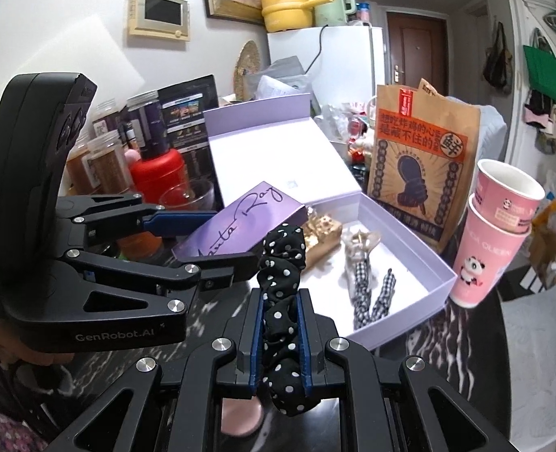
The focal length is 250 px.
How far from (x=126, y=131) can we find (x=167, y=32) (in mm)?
350

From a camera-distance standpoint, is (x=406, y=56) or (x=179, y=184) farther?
(x=406, y=56)

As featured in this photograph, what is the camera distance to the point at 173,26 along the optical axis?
1.647 ft

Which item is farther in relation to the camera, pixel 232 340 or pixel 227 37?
pixel 227 37

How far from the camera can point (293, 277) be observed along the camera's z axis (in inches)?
4.52

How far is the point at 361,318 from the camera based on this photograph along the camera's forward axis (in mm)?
243

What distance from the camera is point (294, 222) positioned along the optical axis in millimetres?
159

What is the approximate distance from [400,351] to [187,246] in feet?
0.793

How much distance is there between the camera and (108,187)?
0.341 meters

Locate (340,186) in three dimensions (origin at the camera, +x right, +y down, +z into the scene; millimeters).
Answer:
(104, -65, 401)

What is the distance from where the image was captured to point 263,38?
1.021 m

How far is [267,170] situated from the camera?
415 millimetres

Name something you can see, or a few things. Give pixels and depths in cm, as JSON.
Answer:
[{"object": "black polka-dot scrunchie", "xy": [283, 261], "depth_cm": 12.1}, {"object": "purple box", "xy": [240, 215], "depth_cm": 17.0}, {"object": "gold ornament", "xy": [323, 232], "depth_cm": 34.9}, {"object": "checked bow clip", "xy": [362, 281], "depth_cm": 27.9}]

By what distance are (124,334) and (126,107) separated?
54.7cm

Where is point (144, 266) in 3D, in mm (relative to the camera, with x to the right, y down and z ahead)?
(-62, 18, 104)

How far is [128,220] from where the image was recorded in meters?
0.148

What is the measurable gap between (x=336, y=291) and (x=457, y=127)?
26.4cm
